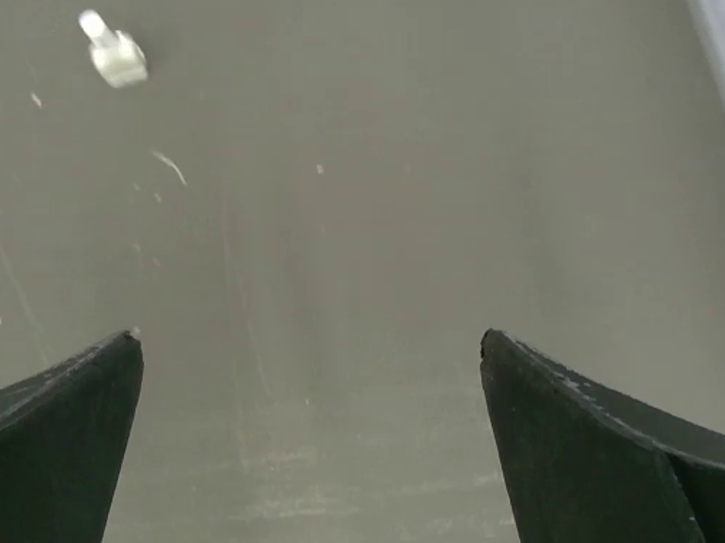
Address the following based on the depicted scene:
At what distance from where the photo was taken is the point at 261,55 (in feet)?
1.52

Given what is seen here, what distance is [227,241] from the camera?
1.411ft

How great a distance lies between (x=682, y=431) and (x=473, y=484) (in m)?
0.33

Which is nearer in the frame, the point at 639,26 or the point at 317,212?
the point at 317,212

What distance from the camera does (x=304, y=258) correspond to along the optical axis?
0.43 metres

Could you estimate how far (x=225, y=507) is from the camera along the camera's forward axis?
391 millimetres

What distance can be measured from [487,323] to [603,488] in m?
0.33

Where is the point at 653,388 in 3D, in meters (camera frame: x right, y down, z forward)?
(0.203, 0.082, 0.407)

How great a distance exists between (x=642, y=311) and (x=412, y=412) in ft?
0.59

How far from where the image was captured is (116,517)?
389mm

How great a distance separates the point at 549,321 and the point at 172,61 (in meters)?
0.37

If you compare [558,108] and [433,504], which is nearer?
[433,504]

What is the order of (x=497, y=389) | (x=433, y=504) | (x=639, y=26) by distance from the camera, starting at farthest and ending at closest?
(x=639, y=26) → (x=433, y=504) → (x=497, y=389)

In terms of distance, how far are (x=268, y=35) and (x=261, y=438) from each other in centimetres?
32.5

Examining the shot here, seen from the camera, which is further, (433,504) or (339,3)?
(339,3)

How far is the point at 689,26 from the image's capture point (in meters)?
0.47

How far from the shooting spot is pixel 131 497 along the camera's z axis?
39.2 cm

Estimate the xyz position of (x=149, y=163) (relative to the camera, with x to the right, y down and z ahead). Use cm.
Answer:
(-17.2, -8.7, 44.4)

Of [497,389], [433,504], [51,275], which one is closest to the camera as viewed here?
[497,389]

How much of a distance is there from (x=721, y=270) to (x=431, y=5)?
0.30 meters

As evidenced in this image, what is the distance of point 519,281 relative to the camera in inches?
16.65

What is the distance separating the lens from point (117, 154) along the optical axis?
44.6 cm

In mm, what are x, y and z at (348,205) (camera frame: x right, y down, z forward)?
(-12, -51, 436)
